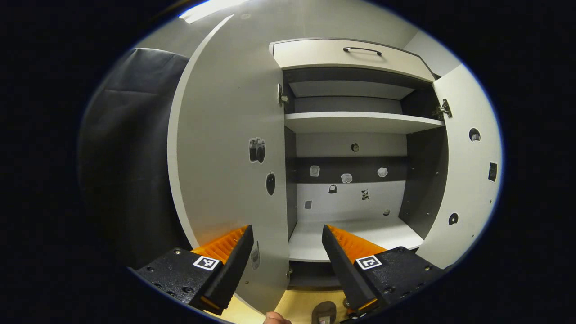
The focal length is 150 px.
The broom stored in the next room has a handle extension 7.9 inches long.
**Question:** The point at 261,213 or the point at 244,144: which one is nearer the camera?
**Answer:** the point at 244,144

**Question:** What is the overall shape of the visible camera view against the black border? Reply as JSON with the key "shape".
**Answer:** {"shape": "oval"}

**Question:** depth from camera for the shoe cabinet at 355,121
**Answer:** about 0.340 metres

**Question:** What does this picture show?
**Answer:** A gripper with orange and black fingers is in front of a white cabinet with its doors open, showing mostly empty shelves and small stickers or marks on the surfaces.

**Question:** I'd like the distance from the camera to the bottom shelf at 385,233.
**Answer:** about 0.407 metres

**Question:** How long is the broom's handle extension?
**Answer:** 7.9 inches

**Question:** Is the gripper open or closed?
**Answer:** The gripper is open.

